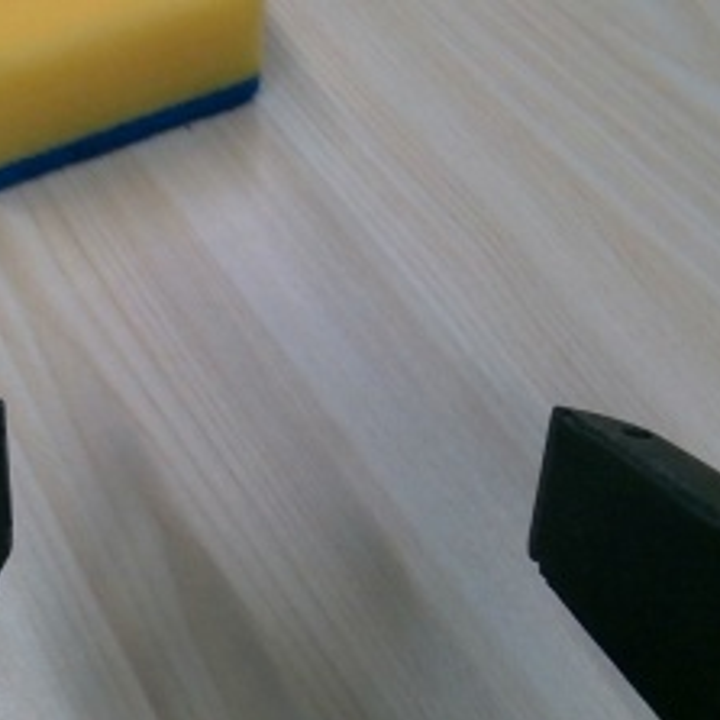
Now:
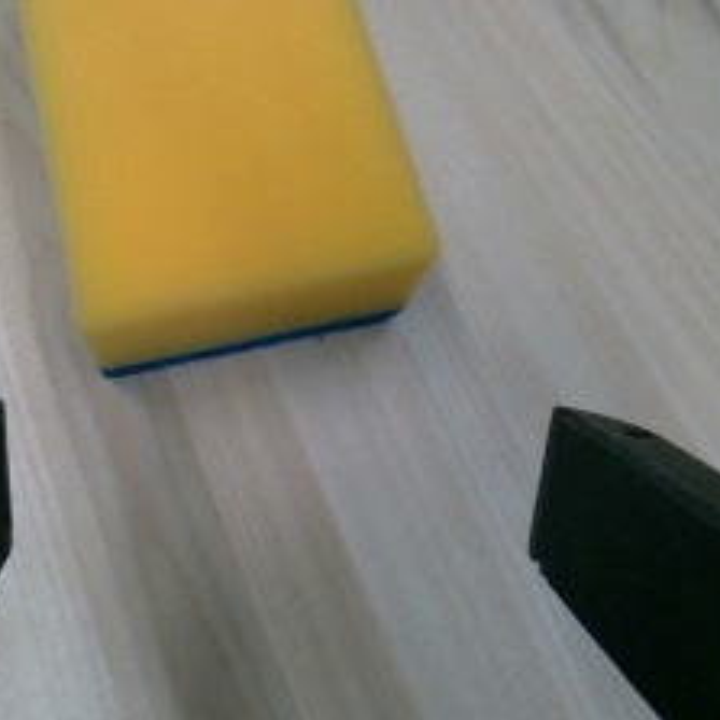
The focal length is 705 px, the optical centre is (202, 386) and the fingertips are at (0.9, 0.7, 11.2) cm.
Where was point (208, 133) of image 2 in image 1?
out of view
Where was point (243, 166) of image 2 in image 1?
out of view
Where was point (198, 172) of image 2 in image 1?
out of view
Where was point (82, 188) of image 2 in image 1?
out of view
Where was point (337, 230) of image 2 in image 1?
out of view
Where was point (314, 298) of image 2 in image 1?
[165, 56]
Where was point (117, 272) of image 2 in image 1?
out of view
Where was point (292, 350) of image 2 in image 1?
[167, 147]
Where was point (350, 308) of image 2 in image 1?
[205, 75]
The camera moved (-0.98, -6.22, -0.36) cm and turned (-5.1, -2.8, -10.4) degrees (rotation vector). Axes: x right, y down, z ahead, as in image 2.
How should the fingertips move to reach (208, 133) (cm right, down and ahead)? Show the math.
Same point in image 1: out of view, so can't triangulate
Estimated depth: about 13.6 cm
Right of the camera = (x - centre x) * depth / focal length = (208 - 202) * 13.6 / 705 = 0.1 cm
Down from the camera = (y - centre y) * depth / focal length = (133 - 386) * 13.6 / 705 = -4.9 cm
From the fingertips = (right, down, depth) - fingertips = (0.1, -4.9, 13.6) - (0.9, 0.7, 11.2) = (-0.8, -5.6, 2.4) cm
Between the fingers? no
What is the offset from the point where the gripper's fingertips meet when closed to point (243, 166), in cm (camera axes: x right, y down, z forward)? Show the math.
Same point in image 1: out of view, so can't triangulate
Estimated depth: about 13.4 cm
Right of the camera = (x - centre x) * depth / focal length = (243 - 202) * 13.4 / 705 = 0.8 cm
Down from the camera = (y - centre y) * depth / focal length = (166 - 386) * 13.4 / 705 = -4.2 cm
From the fingertips = (right, down, depth) - fingertips = (0.8, -4.2, 13.4) - (0.9, 0.7, 11.2) = (-0.1, -4.9, 2.2) cm
Between the fingers? no
